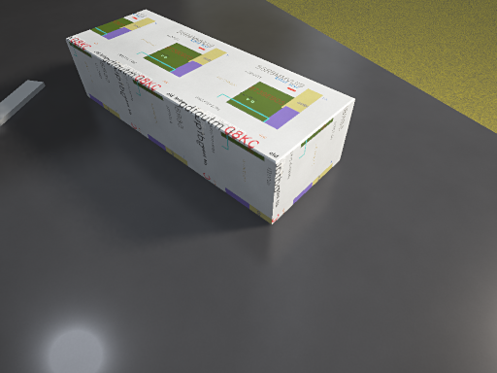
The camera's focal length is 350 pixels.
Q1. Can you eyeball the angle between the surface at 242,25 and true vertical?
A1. About 90 deg.

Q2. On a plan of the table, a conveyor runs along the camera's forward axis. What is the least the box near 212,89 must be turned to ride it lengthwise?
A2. About 48 deg.

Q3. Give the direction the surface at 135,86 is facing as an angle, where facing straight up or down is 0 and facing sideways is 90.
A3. About 89 deg.

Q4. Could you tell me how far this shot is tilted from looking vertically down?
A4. About 43 deg.

